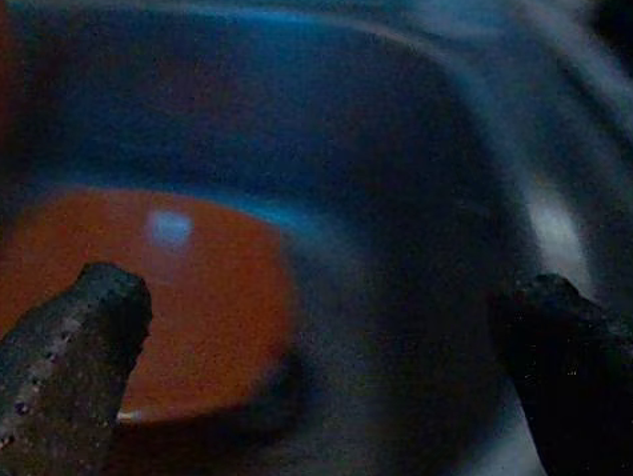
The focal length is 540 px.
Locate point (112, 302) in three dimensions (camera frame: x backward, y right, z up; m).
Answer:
(-0.084, -0.033, -0.010)

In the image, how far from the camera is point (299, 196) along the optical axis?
438 millimetres

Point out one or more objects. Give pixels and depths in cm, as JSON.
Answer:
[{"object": "orange plate", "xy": [203, 304], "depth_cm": 34.2}]

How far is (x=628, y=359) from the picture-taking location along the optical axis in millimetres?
70

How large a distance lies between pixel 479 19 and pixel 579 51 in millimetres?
63

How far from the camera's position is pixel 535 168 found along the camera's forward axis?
0.780ft

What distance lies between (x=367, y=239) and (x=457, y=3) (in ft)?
0.563

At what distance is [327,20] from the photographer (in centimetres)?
36.5

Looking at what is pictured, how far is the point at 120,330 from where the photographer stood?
8.6 cm

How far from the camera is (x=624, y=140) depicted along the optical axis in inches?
9.79

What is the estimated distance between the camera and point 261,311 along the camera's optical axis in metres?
0.342

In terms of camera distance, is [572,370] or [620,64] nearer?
[572,370]

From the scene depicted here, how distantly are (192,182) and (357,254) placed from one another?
0.151 metres

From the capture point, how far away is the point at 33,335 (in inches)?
2.69

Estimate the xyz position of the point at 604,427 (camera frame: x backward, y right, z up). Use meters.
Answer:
(-0.074, 0.038, -0.025)

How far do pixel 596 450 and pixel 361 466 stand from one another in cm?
26.9

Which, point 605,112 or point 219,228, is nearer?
point 605,112

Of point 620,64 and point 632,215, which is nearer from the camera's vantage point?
point 632,215
